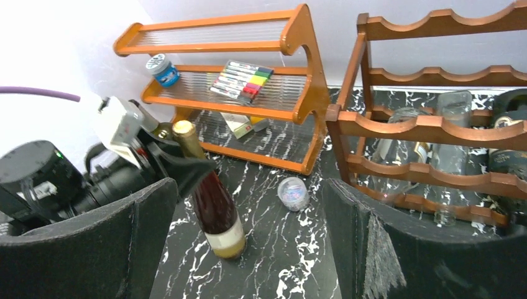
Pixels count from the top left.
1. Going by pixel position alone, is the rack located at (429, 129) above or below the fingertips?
above
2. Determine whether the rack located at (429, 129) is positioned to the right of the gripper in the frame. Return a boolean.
true
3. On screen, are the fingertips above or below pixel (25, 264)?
above
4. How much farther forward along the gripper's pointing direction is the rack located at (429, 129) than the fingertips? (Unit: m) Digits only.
0.134
